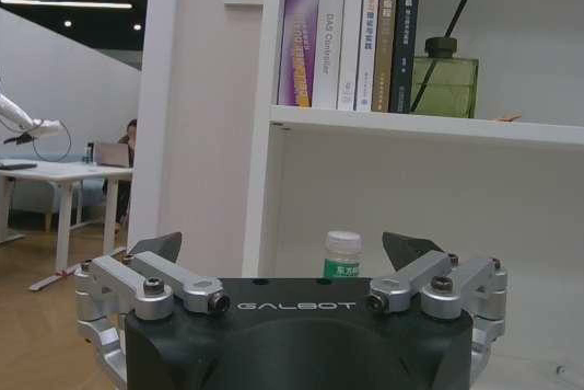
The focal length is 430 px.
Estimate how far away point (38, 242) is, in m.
3.642
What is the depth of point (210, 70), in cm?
74.7
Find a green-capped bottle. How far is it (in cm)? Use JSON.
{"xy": [341, 254], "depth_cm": 48.8}
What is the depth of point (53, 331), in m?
2.139
